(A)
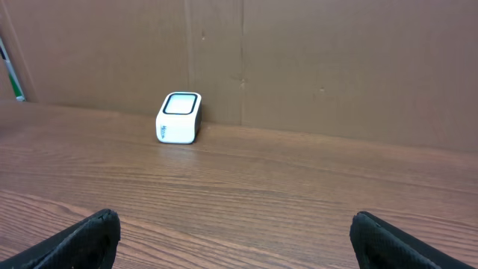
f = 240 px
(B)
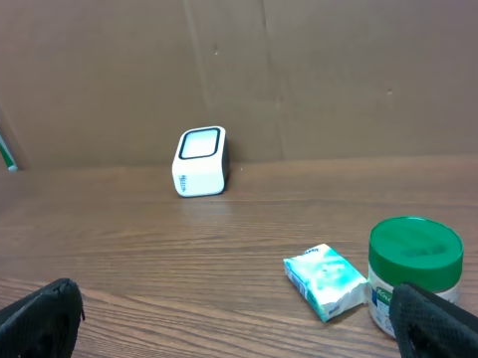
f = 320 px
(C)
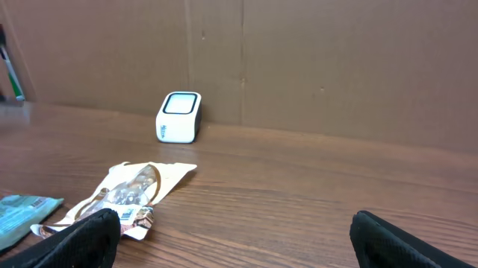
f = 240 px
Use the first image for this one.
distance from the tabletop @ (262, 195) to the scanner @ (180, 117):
10.3 inches
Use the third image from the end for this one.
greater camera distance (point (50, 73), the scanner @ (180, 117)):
point (50, 73)
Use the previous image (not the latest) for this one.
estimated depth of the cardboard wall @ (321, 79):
21.8 inches
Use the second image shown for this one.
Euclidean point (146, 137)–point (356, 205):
19.3 inches
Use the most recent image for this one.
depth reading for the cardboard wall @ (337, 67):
21.4 inches
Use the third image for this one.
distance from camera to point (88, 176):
17.3 inches
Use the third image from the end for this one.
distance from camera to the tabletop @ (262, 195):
15.8 inches
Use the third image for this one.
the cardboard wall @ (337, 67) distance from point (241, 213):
15.4 inches
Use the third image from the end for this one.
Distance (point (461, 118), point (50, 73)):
44.6 inches
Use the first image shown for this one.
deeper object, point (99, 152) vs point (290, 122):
point (290, 122)
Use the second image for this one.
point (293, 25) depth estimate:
20.8 inches
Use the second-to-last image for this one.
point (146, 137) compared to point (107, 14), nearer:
point (107, 14)
